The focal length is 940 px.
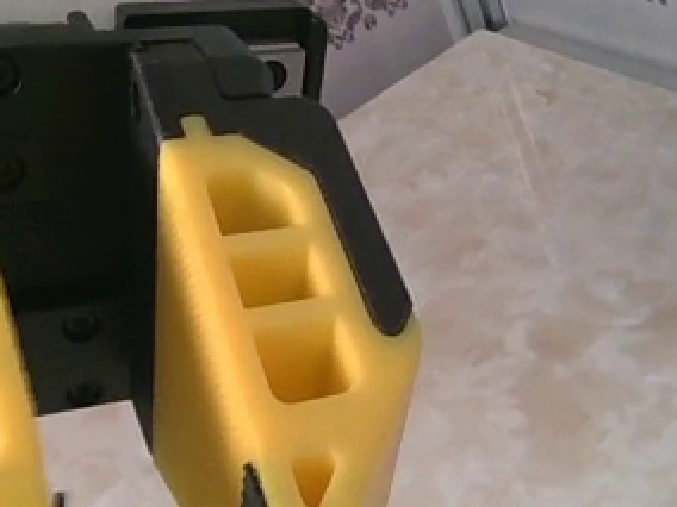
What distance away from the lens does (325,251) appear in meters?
0.12

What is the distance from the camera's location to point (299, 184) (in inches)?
4.93

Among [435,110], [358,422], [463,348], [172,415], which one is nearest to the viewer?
[358,422]

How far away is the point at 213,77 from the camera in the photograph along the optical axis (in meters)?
0.13

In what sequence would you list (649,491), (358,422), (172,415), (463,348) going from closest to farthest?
(358,422) → (172,415) → (649,491) → (463,348)

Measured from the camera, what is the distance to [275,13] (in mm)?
160

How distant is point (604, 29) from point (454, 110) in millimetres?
133

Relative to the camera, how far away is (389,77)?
88.5cm

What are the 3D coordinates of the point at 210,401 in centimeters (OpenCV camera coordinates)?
(-1.6, 1.8, 11.3)

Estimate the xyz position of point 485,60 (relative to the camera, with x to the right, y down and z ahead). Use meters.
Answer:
(0.120, -0.160, 0.795)

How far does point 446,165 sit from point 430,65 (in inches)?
6.46

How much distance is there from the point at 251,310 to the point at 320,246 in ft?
0.05

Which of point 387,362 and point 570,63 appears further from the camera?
point 570,63

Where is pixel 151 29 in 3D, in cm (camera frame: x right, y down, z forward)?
(-3.0, -3.6, 14.9)

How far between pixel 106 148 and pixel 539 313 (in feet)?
1.42

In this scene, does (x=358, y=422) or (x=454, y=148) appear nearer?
(x=358, y=422)

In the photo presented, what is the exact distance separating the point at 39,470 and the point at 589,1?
733 mm

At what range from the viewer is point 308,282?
0.394 feet

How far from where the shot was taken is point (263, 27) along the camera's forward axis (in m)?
0.16

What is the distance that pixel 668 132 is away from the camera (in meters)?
0.63

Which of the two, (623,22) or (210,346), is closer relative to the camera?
(210,346)

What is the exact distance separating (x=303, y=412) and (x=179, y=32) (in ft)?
0.24

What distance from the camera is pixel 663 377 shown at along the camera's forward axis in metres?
0.48
